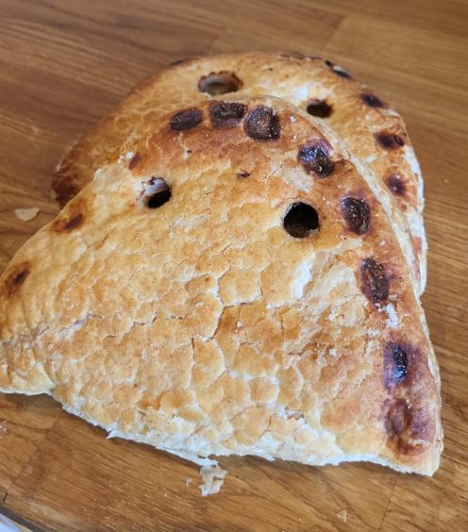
A gripper closing on the pastry crumb near (211, 479) needs an opening of about 1.0 cm.
The distance between the lens and the pastry crumb near (211, 479) is 38.4 cm.
